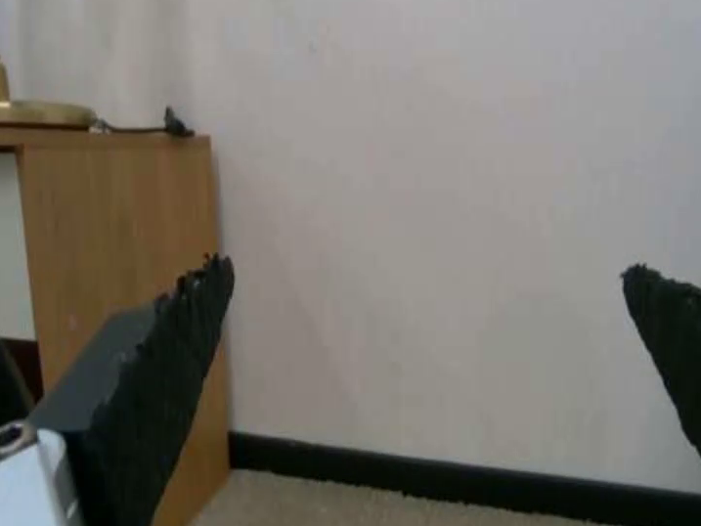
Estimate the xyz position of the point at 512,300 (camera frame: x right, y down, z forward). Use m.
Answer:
(0.242, 0.042, 0.690)

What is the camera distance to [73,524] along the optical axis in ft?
0.235

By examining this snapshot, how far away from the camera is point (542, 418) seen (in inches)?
27.38

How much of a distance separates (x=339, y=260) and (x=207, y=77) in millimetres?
314

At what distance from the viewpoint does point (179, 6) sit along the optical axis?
0.809 m

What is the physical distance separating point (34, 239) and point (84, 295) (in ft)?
0.242

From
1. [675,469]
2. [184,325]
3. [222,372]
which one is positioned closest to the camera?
[184,325]

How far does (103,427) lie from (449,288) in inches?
26.38

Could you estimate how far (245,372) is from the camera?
2.777 ft

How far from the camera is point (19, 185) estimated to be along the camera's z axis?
501 mm

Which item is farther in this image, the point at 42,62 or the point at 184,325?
the point at 42,62

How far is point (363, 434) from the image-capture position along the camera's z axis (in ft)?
2.592

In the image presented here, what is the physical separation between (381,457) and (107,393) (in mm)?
739

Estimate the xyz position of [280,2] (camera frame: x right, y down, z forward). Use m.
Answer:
(-0.107, -0.302, 0.754)

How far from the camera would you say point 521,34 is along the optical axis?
646mm

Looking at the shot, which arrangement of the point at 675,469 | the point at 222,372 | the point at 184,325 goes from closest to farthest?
1. the point at 184,325
2. the point at 675,469
3. the point at 222,372

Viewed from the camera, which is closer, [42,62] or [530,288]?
[530,288]

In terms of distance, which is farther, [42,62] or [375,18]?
[42,62]

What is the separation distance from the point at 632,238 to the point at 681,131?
0.393 ft

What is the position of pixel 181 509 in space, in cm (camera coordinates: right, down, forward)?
(-25.0, 27.6, 72.3)

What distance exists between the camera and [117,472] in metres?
0.078

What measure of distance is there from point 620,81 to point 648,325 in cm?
61.3

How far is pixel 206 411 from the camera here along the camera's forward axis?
788 millimetres
